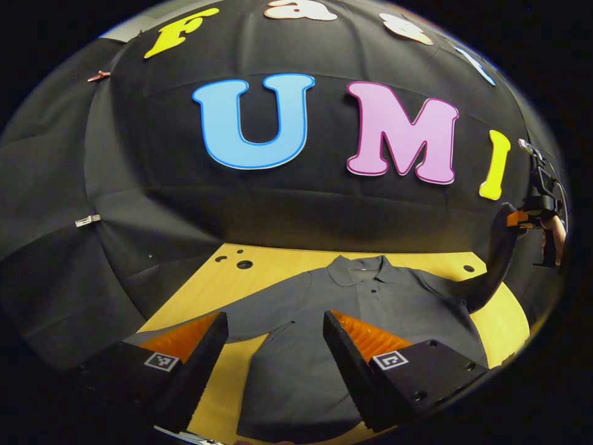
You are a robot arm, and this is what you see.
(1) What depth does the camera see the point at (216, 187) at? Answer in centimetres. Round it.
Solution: 57
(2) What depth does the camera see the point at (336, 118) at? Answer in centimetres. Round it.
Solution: 44
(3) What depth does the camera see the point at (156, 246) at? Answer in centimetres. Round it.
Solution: 61
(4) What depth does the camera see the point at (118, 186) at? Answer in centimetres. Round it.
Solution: 49
